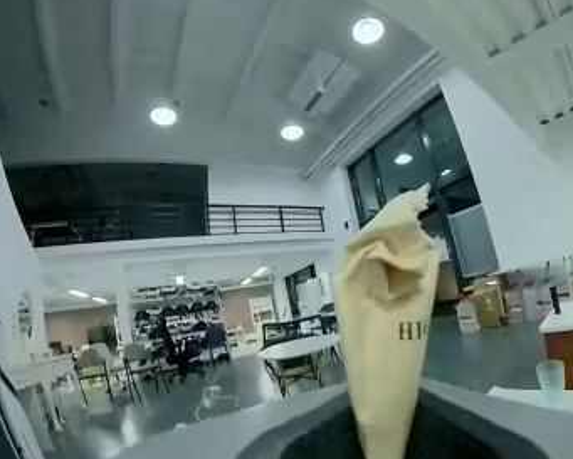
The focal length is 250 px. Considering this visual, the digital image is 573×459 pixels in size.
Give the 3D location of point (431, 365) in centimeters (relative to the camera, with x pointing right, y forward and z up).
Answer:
(142.9, 211.2, -144.8)

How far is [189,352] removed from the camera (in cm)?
501.9

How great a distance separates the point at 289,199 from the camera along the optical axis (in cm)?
772.0

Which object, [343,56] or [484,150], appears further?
[343,56]

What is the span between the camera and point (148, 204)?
638.4cm

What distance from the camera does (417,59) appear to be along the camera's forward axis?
4349 millimetres

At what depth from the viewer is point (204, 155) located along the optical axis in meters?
6.94

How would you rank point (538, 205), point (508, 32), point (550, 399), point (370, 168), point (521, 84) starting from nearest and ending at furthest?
point (550, 399)
point (508, 32)
point (521, 84)
point (538, 205)
point (370, 168)

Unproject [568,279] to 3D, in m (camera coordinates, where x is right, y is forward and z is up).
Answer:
(3.253, 1.724, -0.546)

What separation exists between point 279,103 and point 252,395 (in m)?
6.39

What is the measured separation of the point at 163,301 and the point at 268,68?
18.372 feet

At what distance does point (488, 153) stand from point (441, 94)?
2.04 metres

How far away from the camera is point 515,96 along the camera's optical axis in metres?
1.73

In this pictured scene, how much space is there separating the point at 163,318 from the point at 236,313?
5.15 m

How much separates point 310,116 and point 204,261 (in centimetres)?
451.4

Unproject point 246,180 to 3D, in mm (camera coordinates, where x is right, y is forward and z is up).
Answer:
(-1141, 7387, 1351)

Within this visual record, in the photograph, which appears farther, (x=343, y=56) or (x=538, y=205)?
(x=343, y=56)

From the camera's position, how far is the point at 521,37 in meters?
1.25

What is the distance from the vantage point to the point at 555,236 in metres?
2.22

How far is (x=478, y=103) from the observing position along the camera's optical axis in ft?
10.79

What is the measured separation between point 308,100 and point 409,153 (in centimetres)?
261.6

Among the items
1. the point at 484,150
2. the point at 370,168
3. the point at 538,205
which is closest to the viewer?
the point at 538,205

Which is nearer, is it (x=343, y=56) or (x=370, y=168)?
(x=343, y=56)
